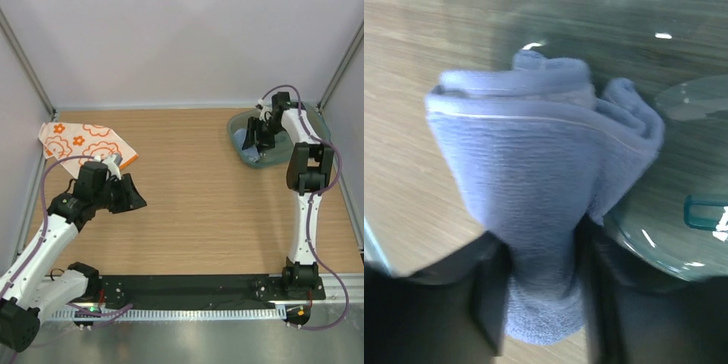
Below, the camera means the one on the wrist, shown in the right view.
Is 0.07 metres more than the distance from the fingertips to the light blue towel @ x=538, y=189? yes
